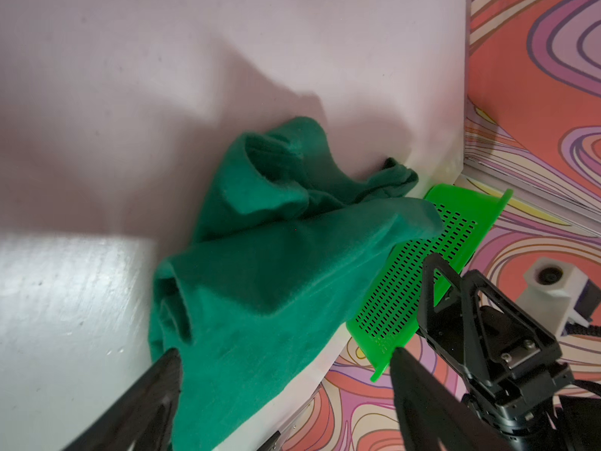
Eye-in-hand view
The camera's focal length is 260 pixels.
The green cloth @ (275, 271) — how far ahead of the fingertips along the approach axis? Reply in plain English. 2.4 cm from the fingertips.
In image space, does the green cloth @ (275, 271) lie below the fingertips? No.
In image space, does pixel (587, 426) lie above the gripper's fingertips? No.
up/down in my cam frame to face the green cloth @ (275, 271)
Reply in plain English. Shift up, then it points at the green cloth @ (275, 271).
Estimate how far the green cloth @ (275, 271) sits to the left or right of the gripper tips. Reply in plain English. Close to 0.3 cm to the left.
